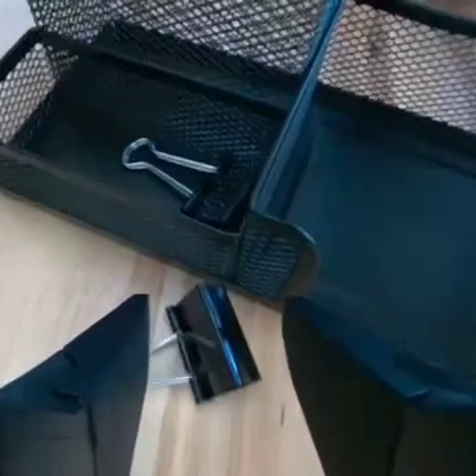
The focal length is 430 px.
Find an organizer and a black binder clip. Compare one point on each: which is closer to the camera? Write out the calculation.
Organizer: at (401, 156), depth ≈ 17.4 cm
Black binder clip: at (206, 336), depth ≈ 14.0 cm
Comparison: 14.0 < 17.4
Answer: black binder clip
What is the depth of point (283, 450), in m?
0.128
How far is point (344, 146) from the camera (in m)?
0.176
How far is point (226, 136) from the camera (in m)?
0.171
